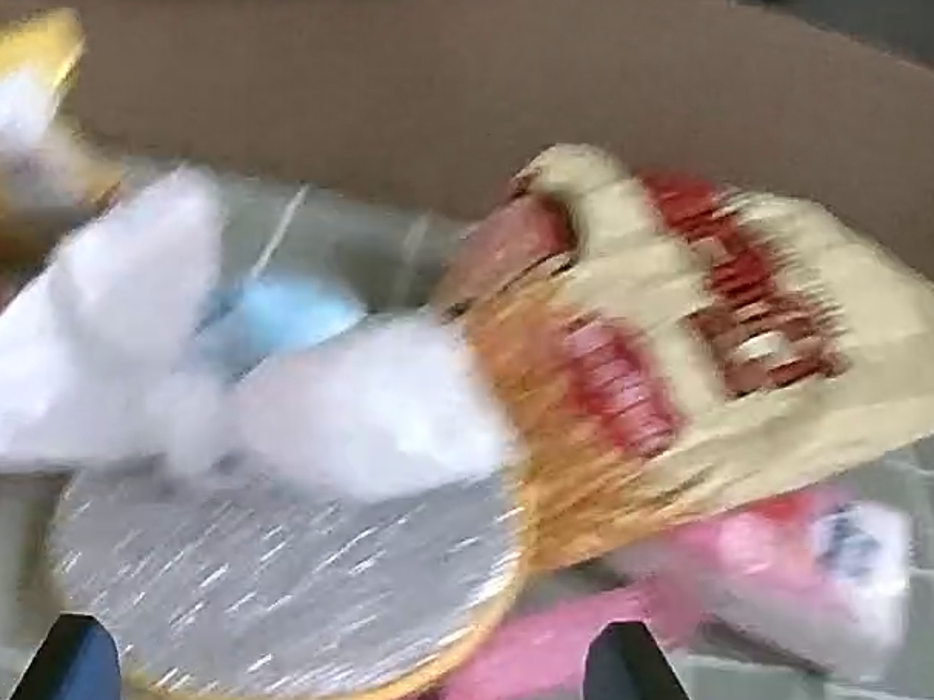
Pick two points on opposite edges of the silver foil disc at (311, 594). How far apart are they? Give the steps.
Real size ≈ 9.6 cm
Edge pixels: (56, 594), (516, 594)
Size in the image = 516 − 56 = 460 px
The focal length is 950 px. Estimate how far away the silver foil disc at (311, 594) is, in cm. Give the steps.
Distance = focal length × real size ÷ size in the image = 950 × 9.6 ÷ 460 = 19.8 cm
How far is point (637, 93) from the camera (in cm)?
30.9
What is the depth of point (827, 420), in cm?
21.5
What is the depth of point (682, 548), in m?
0.218
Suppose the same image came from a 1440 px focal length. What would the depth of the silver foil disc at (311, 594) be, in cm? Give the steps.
Distance = focal length × real size ÷ size in the image = 1440 × 9.6 ÷ 460 = 30.1 cm
